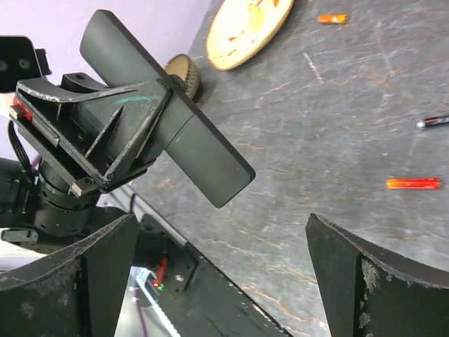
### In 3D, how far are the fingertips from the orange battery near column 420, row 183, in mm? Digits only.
219

